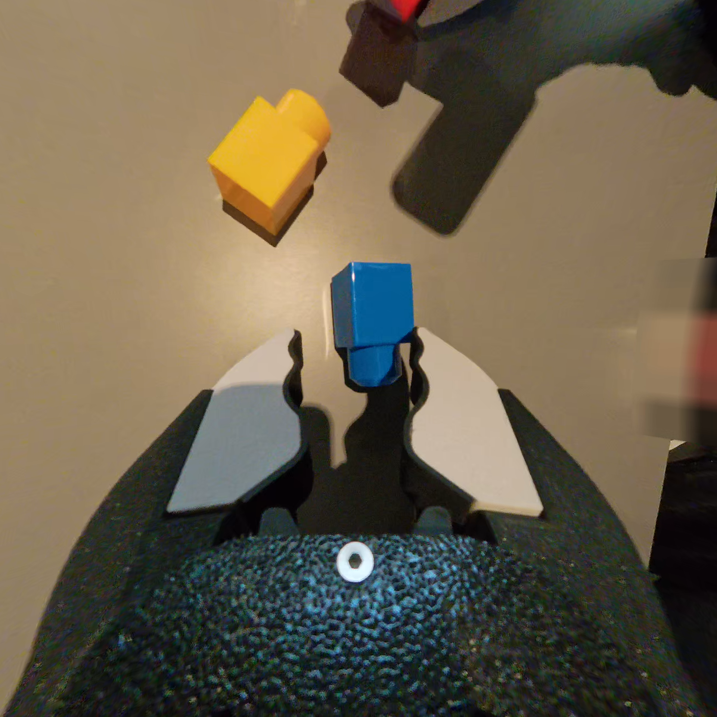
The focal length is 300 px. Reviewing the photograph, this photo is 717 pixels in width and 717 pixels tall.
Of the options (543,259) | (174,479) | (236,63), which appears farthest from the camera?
(543,259)

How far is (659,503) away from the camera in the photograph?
235 mm

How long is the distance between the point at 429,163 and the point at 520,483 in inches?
7.25

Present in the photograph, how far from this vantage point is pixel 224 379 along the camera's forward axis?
9.6cm

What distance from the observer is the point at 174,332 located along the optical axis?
0.151 meters

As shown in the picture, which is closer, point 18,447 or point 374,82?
point 18,447

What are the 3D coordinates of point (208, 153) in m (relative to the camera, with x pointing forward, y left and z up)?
(0.154, 0.077, 0.105)

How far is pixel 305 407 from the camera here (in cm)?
16.5

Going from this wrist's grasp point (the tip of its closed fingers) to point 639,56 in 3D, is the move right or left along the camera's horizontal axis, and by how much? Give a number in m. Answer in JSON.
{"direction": "right", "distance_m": 0.201}

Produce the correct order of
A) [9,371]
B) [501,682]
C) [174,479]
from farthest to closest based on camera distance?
[9,371] → [174,479] → [501,682]

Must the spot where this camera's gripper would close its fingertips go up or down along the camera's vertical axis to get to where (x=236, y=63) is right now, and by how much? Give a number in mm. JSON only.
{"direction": "up", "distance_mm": 144}

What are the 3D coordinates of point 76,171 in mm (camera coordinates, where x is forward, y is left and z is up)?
(141, 132, 87)

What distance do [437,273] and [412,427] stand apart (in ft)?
0.418

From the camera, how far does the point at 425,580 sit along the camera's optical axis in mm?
48

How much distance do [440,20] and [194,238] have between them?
16.5 centimetres

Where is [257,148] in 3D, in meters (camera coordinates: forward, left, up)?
(0.129, 0.044, 0.090)

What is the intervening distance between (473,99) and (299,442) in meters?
0.230

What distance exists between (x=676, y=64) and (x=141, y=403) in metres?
0.424

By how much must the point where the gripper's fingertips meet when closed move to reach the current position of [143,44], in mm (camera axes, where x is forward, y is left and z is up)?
(3, 105, 144)

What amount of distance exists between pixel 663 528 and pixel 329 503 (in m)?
0.261

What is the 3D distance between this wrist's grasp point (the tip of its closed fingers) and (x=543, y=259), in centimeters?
14.4

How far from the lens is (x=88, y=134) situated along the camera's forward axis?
0.142m

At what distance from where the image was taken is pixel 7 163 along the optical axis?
0.444 feet

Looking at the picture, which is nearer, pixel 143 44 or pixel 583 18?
pixel 143 44

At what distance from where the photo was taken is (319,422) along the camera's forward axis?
166mm

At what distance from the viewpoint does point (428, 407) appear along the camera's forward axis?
87 mm
